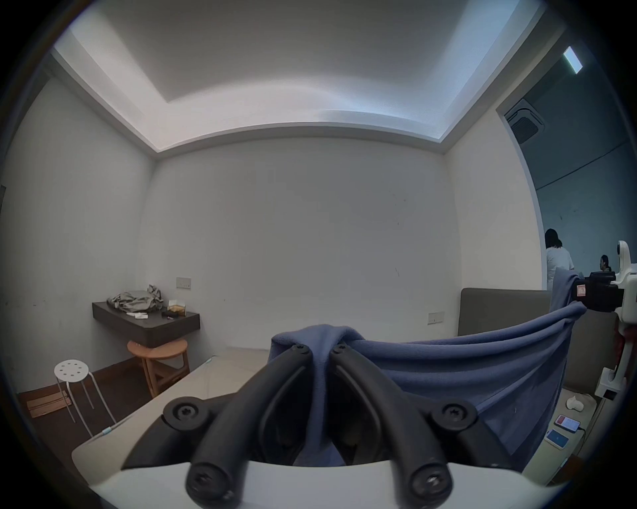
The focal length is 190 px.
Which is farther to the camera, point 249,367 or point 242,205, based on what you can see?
point 242,205

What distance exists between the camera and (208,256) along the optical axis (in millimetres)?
1404

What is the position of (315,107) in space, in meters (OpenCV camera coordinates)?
(-0.038, -1.432, 1.455)

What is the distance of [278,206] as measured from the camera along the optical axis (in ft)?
4.747

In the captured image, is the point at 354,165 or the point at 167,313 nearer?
the point at 167,313

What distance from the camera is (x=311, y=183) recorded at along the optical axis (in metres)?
1.470

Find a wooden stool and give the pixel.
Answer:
(158, 358)

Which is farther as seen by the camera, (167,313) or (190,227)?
(190,227)

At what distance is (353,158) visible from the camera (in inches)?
59.19

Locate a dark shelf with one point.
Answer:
(144, 322)

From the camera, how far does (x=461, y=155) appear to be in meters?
1.277

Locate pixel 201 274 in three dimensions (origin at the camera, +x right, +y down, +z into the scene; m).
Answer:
(-0.989, 0.159, 1.390)

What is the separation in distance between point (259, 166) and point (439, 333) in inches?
84.71

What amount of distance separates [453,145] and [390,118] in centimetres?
68.4

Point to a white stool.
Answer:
(72, 372)

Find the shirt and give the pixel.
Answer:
[465,361]

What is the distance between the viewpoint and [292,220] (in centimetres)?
143.4

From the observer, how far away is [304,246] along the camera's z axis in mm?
1413

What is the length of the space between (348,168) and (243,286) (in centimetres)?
130.1

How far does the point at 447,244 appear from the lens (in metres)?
1.428

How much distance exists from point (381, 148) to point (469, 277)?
1.418 meters
